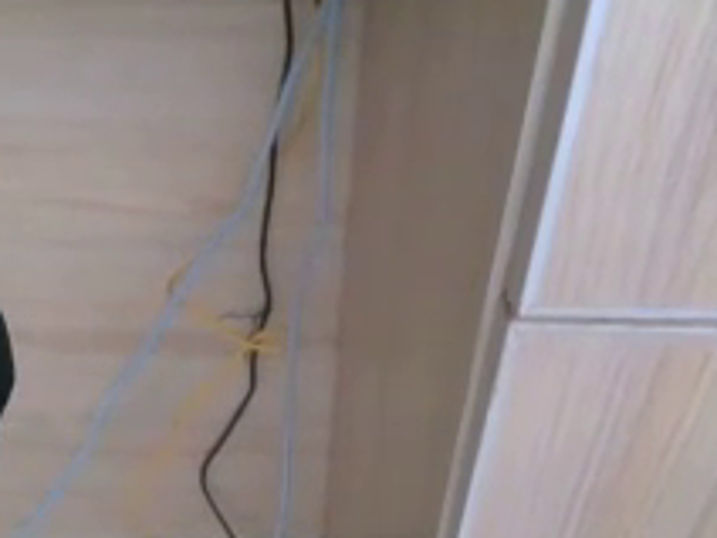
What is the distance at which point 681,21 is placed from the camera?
0.895 feet

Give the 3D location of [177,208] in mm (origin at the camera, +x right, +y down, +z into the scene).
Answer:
(-147, -44, 903)

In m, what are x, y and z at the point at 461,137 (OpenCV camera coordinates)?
(0.035, -0.044, 0.399)

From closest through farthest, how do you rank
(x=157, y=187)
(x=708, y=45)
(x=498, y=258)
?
1. (x=708, y=45)
2. (x=498, y=258)
3. (x=157, y=187)

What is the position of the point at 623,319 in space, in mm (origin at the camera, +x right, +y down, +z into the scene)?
(82, 17, 349)

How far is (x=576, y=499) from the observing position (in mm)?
421

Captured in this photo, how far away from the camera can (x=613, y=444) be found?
39.8cm

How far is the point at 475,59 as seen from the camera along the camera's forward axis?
37.3cm

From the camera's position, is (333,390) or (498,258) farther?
(333,390)

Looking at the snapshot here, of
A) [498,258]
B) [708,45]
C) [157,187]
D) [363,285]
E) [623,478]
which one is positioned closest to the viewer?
[708,45]

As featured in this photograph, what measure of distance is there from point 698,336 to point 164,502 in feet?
2.885

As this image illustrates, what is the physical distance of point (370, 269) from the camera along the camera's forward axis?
2.282 ft

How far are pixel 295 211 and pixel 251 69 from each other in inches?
5.09

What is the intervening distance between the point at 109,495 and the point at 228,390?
0.671 ft

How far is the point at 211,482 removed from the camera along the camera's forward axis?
3.698 ft

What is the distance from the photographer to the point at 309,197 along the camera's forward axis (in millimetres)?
892

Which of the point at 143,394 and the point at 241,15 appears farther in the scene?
the point at 143,394

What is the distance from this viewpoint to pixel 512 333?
0.349 metres

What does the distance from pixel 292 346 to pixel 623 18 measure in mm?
754

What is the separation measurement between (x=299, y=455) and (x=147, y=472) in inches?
6.15

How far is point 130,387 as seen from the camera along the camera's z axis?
1.034 meters

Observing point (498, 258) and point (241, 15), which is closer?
point (498, 258)

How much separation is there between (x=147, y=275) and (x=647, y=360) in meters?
0.646
